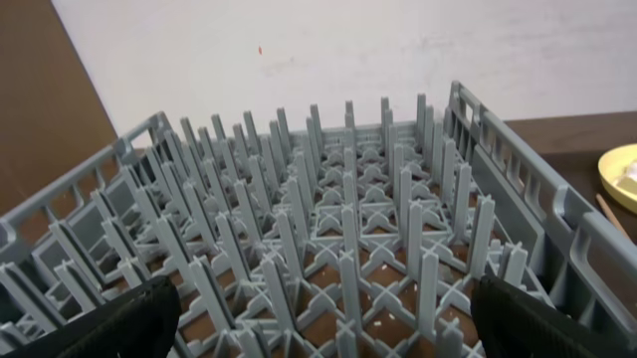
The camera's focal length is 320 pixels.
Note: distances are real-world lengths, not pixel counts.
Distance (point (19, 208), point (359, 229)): 336 millimetres
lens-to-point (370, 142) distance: 533 millimetres
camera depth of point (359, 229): 349 millimetres
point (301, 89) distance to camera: 586 millimetres
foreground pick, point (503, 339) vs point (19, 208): point (503, 339)
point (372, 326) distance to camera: 261 millimetres
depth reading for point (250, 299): 296 millimetres
